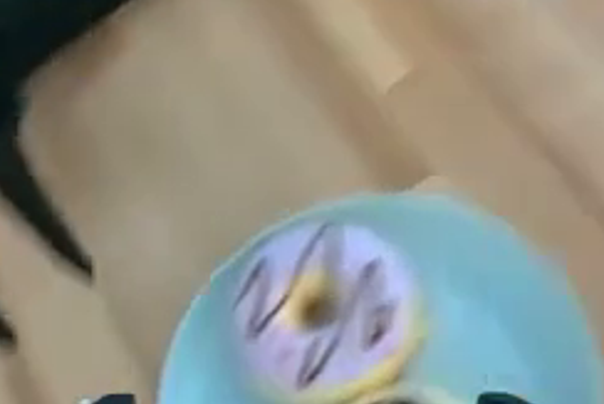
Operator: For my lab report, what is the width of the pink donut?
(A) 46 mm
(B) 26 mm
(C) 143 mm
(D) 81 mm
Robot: D
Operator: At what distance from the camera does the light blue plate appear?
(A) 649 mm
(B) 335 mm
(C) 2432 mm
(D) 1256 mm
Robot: B
